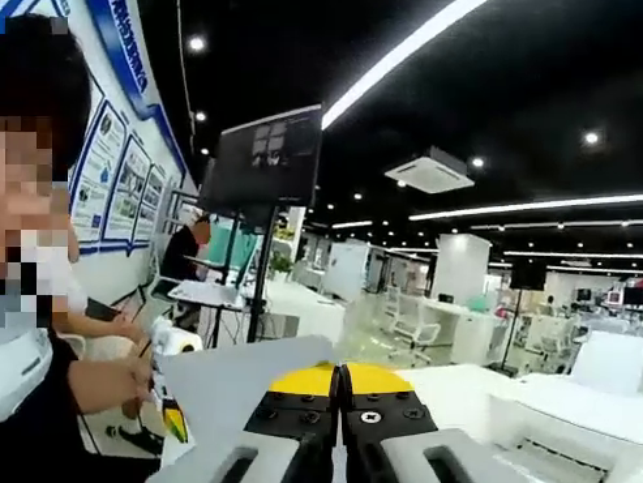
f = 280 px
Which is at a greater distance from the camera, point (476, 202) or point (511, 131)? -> Point (476, 202).
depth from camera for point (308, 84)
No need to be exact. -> 9 ft.
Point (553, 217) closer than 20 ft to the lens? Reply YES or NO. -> YES.
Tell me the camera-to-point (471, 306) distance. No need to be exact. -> 13 ft.
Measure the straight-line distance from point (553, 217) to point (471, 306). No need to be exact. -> 8 ft.
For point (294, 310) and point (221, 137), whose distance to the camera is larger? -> Point (294, 310).
